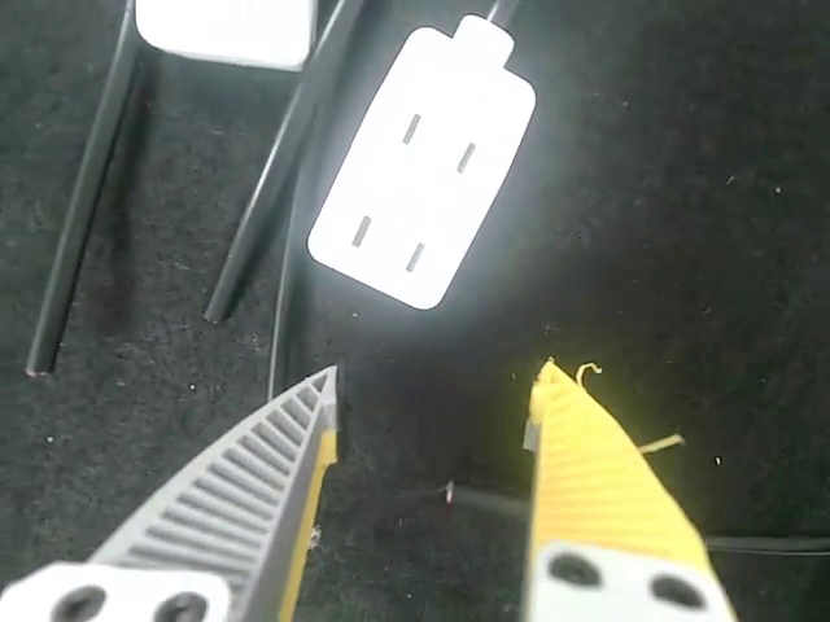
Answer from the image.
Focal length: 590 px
(1) The white socket block: how long?
Solution: 55 millimeters
(2) Does a 40 millimeters opening suffice to grasp the white socket block across its width? Answer yes or no.
Solution: Yes
